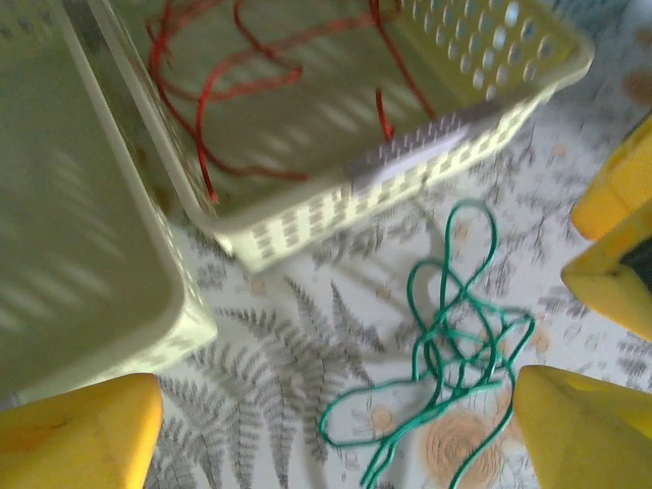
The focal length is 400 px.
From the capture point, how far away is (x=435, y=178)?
24.8 cm

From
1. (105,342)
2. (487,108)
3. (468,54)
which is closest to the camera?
(487,108)

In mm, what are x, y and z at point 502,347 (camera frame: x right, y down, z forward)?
(97, 57, 220)

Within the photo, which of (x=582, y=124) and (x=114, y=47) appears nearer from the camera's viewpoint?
(x=114, y=47)

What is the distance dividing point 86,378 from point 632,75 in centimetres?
39.0

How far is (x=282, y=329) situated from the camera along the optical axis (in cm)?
22.4

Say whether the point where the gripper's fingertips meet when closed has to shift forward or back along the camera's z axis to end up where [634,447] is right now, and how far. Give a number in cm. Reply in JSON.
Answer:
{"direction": "back", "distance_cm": 3.5}

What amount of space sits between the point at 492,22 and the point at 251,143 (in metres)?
0.167

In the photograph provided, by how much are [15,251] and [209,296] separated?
0.404 ft

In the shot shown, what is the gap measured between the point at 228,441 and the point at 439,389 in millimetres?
113

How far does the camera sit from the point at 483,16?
0.239 metres

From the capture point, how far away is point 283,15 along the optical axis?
1.028 ft

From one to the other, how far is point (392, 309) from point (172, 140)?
14.8 cm

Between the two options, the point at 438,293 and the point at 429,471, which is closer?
the point at 429,471

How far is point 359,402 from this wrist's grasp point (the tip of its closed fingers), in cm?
12.6

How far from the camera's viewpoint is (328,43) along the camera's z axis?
302 millimetres

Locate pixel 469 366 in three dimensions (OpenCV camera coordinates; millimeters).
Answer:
(76, 66, 216)

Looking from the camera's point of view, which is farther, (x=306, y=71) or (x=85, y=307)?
(x=306, y=71)

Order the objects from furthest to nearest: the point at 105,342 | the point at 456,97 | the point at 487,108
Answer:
1. the point at 456,97
2. the point at 105,342
3. the point at 487,108

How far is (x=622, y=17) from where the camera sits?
31.8cm

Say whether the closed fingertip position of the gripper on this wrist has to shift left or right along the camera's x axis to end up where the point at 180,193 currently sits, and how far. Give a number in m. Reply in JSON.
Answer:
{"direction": "left", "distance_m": 0.063}

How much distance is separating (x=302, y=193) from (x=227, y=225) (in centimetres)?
3.2

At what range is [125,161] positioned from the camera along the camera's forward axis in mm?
169

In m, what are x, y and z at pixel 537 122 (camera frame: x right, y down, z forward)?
(0.147, -0.087, 0.279)

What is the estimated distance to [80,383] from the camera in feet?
0.438

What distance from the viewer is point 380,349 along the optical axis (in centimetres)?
22.0

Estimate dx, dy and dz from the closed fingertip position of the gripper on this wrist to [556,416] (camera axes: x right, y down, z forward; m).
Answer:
(0.041, -0.002, -0.019)
